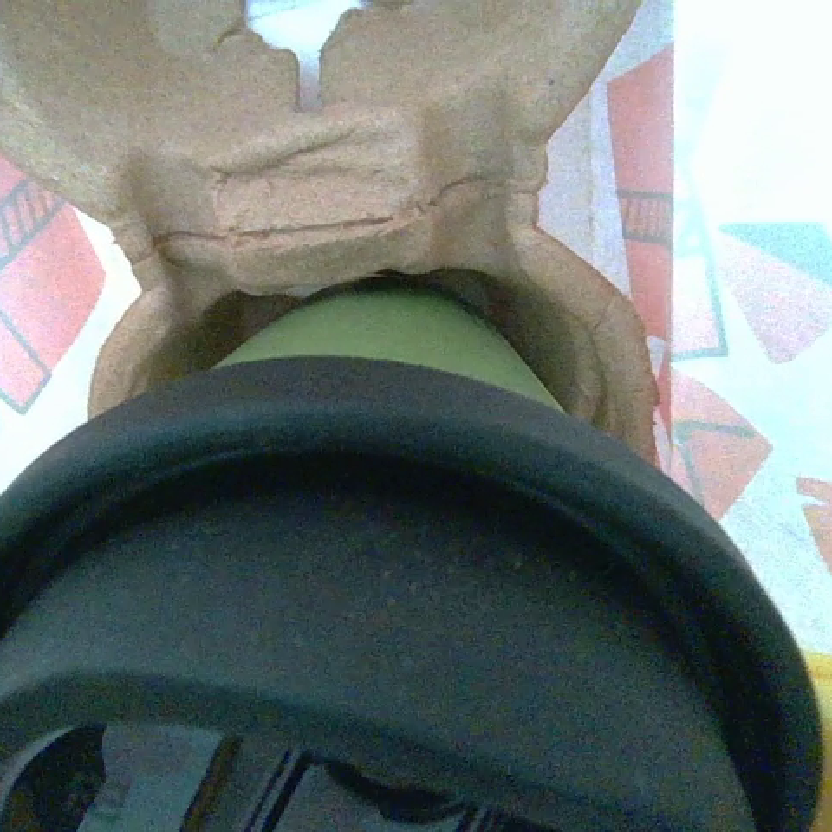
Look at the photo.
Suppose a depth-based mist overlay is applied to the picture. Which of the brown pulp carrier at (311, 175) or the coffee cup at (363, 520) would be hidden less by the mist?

the coffee cup

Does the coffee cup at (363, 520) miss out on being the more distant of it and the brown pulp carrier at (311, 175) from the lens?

yes

